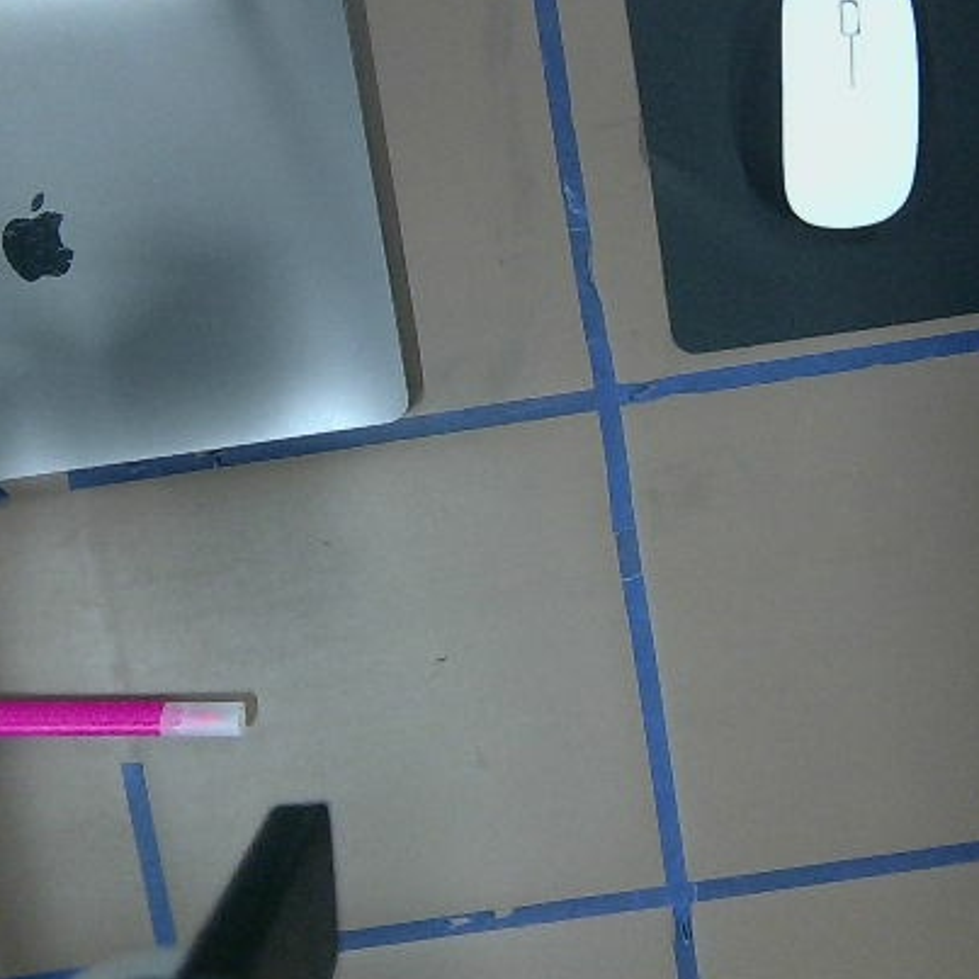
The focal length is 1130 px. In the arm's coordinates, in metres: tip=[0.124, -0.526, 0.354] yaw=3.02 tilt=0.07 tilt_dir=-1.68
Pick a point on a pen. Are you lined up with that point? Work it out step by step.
Pen: pixel (100, 717)
Going straight down, the gripper lands at: (621, 523)
Gap right in the image ~ -0.239 m
Gap up in the image ~ -0.082 m
Image right, in the arm's axes = (cos(yaw), sin(yaw)) = (cos(3.02), sin(3.02)) = (-0.993, 0.121)
Image up, in the arm's axes = (-sin(yaw), cos(yaw)) = (-0.121, -0.993)
Move = gap right * image right + gap up * image up = -0.239 * (-0.993, 0.121) + (-0.082) * (-0.121, -0.993) = (0.247, 0.053) m
Goal = tip + move = (0.124, -0.526) + (0.247, 0.053) = (0.371, -0.473) m
Length of the move = sqrt(0.247**2 + 0.053**2) = 0.253 m
Lined up (within 0.02 m)? 0.253 >= 0.02, so no
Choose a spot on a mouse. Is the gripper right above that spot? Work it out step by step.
Mouse: pixel (851, 98)
Going straight down, the gripper lands at: (621, 523)
Gap right in the image ~ 0.101 m
Gap up in the image ~ 0.181 m
Image right, in the arm's axes = (cos(yaw), sin(yaw)) = (cos(3.02), sin(3.02)) = (-0.993, 0.121)
Image up, in the arm's axes = (-sin(yaw), cos(yaw)) = (-0.121, -0.993)
Move = gap right * image right + gap up * image up = 0.101 * (-0.993, 0.121) + 0.181 * (-0.121, -0.993) = (-0.122, -0.168) m
Goal = tip + move = (0.124, -0.526) + (-0.122, -0.168) = (0.002, -0.694) m
Length of the move = sqrt((-0.122)**2 + (-0.168)**2) = 0.208 m
Lined up (within 0.02 m)? 0.208 >= 0.02, so no
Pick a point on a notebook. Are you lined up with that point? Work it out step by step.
Notebook: pixel (95, 246)
Going straight down, the gripper lands at: (621, 523)
Gap right in the image ~ -0.227 m
Gap up in the image ~ 0.130 m
Image right, in the arm's axes = (cos(yaw), sin(yaw)) = (cos(3.02), sin(3.02)) = (-0.993, 0.121)
Image up, in the arm's axes = (-sin(yaw), cos(yaw)) = (-0.121, -0.993)
Move = gap right * image right + gap up * image up = -0.227 * (-0.993, 0.121) + 0.130 * (-0.121, -0.993) = (0.210, -0.157) m
Goal = tip + move = (0.124, -0.526) + (0.210, -0.157) = (0.334, -0.683) m
Length of the move = sqrt(0.210**2 + (-0.157)**2) = 0.262 m
Lined up (within 0.02 m)? 0.262 >= 0.02, so no
